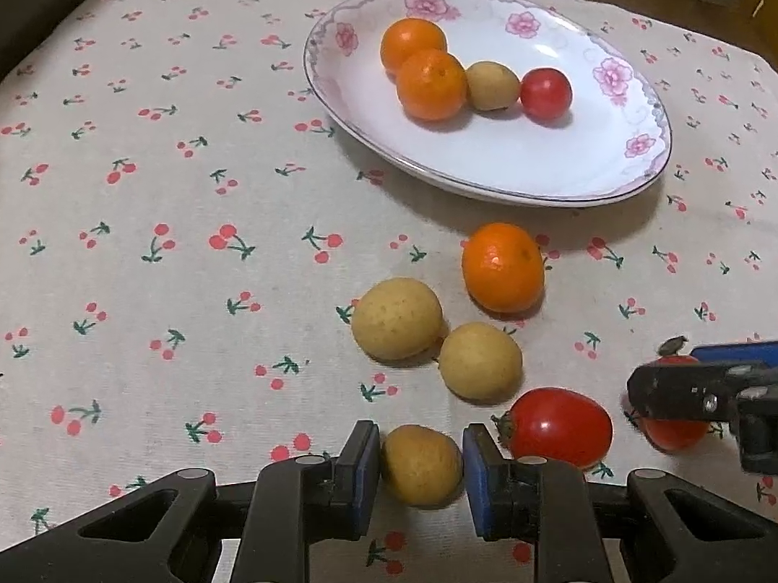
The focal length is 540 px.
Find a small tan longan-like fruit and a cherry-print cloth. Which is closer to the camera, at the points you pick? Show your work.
Small tan longan-like fruit: at (422, 466), depth ≈ 14.6 cm
Cherry-print cloth: at (101, 227), depth ≈ 19.3 cm
Depths: 14.6 < 19.3
Closer: small tan longan-like fruit
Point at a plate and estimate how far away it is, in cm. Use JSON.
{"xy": [571, 170], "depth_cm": 25.3}
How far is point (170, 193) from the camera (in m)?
0.208
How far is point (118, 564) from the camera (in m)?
0.061
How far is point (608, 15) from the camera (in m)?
0.363
